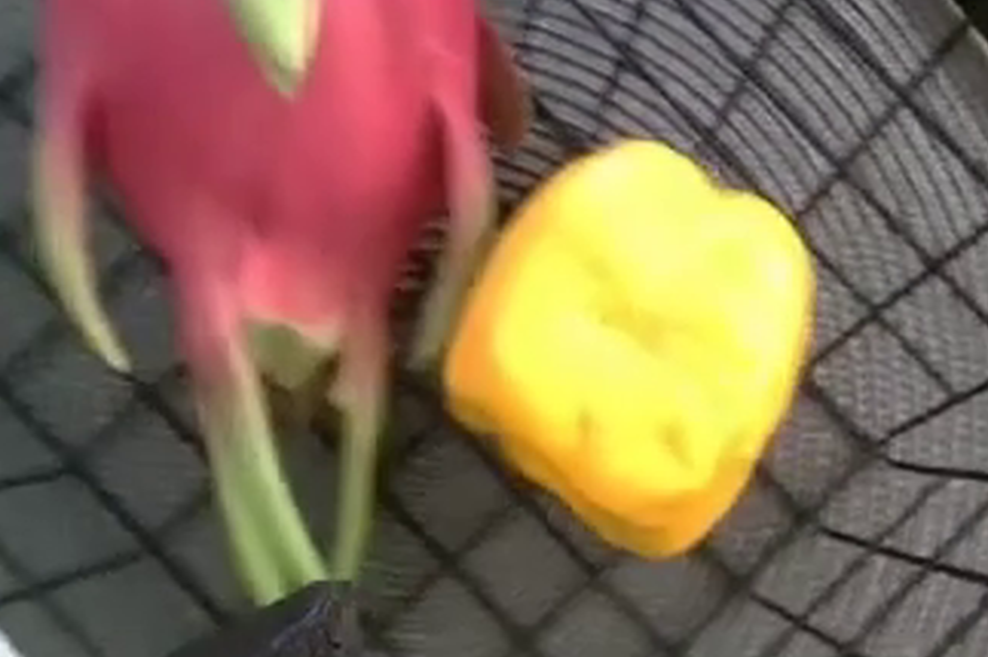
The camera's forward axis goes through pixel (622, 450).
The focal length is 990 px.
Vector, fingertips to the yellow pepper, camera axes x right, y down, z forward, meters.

(-0.013, -0.036, 0.090)

